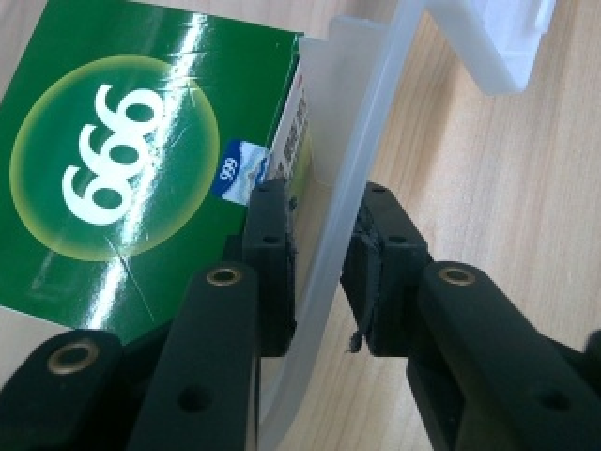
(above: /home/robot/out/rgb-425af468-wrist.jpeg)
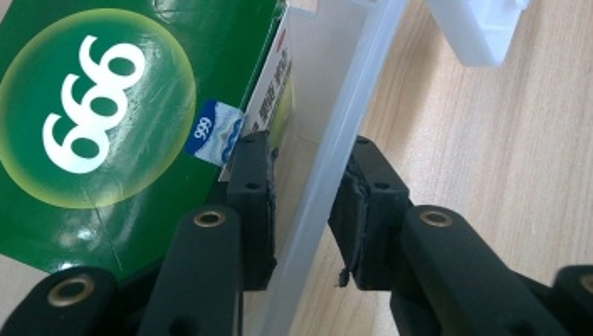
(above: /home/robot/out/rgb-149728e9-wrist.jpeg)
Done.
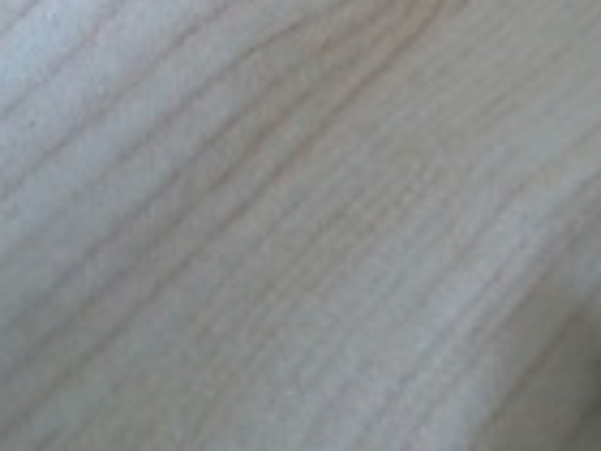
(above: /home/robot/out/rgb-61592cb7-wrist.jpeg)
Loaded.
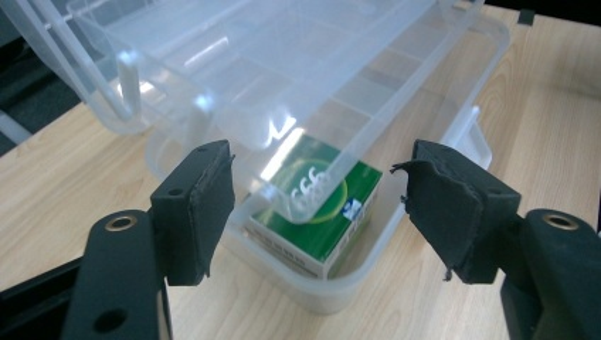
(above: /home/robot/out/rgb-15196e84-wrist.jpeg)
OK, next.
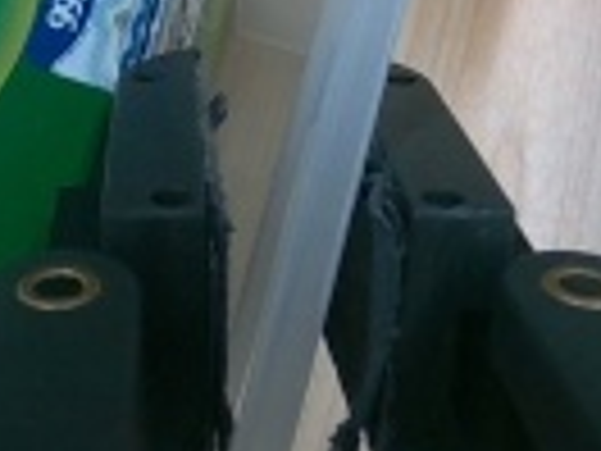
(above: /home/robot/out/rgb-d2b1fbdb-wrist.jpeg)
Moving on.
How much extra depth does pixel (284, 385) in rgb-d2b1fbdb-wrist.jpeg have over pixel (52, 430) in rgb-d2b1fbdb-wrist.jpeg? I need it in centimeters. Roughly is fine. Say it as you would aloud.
Three centimetres.
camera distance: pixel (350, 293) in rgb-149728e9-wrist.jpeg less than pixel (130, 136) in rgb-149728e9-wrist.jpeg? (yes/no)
No.
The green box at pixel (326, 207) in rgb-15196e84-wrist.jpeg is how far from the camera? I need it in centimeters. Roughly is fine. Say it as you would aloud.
Twenty-two centimetres.
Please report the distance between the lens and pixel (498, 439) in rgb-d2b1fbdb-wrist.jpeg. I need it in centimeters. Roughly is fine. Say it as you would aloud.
Eight centimetres.
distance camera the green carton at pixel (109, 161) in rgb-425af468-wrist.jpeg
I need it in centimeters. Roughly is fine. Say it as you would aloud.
Ten centimetres.
